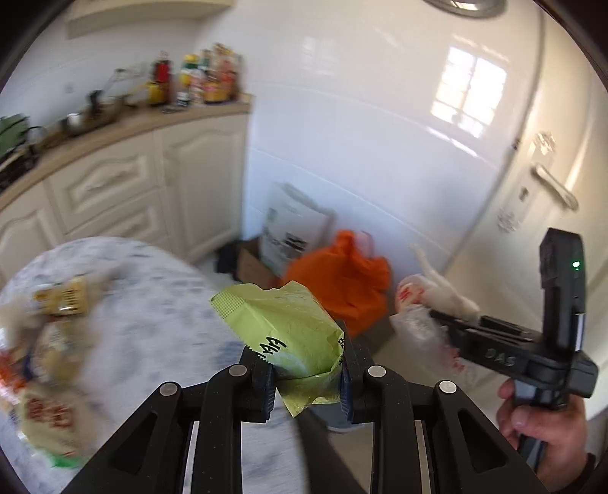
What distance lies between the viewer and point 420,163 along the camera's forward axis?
0.552 m

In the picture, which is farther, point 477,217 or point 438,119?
point 477,217

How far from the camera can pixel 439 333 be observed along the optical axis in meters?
0.147

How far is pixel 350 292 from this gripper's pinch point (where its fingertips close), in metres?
0.657

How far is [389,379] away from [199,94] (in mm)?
1031

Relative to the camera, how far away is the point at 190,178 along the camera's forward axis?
2.637 feet

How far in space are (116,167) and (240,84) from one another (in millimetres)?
612

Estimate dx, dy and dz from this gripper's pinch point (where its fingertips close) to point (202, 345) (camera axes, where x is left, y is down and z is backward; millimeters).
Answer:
(102, 45, -82)

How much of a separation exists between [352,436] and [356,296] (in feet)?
1.824

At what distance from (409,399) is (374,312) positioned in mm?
683

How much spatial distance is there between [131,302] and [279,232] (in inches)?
26.68

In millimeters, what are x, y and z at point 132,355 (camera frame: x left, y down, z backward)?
(177, 91, -183)

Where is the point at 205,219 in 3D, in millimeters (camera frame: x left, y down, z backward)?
(451, -210, -996)

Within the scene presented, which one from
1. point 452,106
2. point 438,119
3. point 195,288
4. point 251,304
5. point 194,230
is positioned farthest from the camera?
point 194,230

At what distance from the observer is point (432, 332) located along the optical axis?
151 mm

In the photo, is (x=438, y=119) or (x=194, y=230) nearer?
(x=438, y=119)

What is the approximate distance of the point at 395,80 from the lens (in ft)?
1.514

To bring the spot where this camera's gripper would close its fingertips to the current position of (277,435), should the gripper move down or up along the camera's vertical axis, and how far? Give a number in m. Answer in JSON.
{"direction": "down", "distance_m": 0.113}

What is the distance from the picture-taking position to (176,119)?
0.596 m

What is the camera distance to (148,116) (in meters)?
0.564

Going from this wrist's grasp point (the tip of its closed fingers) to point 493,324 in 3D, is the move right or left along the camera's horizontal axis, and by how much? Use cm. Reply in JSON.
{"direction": "right", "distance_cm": 17.6}

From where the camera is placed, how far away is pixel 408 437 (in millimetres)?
46

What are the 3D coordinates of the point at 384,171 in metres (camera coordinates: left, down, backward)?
(-0.234, -0.277, -0.636)

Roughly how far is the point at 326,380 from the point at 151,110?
109.1 cm

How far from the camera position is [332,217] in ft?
2.708

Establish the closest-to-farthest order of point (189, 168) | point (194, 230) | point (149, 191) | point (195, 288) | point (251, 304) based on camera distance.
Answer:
point (251, 304)
point (195, 288)
point (149, 191)
point (189, 168)
point (194, 230)
